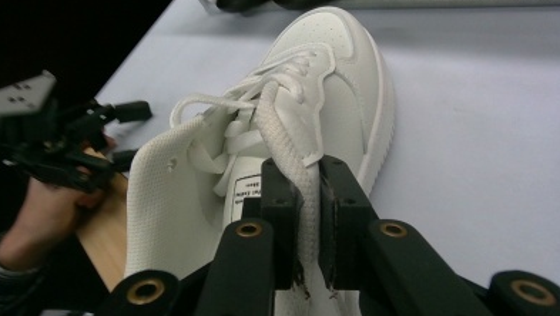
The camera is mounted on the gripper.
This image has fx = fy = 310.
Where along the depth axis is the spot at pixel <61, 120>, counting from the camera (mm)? 327
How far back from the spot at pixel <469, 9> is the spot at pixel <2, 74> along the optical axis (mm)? 605
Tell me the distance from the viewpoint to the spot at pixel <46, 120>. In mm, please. 285
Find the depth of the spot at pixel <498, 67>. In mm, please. 193
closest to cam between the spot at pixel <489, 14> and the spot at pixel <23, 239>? spot at pixel <489, 14>
